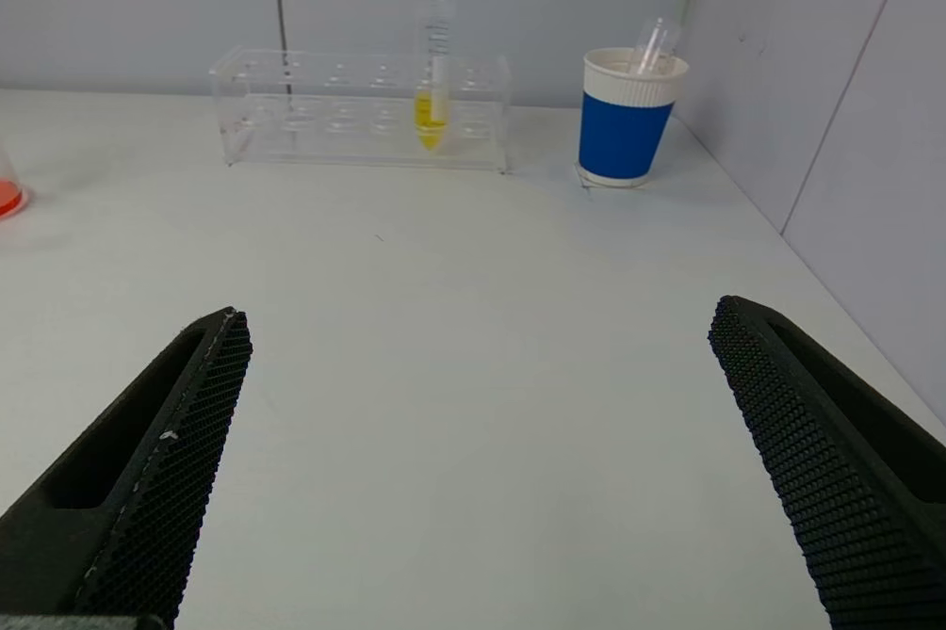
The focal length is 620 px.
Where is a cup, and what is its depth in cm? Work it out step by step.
Pixel: (627, 97)
Opposite edges: (629, 187), (637, 50)
Apparent size = √((637 - 629)² + (187 - 50)²) = 137 px
Actual size ≈ 10.8 cm
Distance = focal length · actual size / apparent size = 620 · 10.8 / 137 = 48.9 cm
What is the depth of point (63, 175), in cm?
48.9
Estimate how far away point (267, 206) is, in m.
0.46
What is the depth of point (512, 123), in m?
0.61
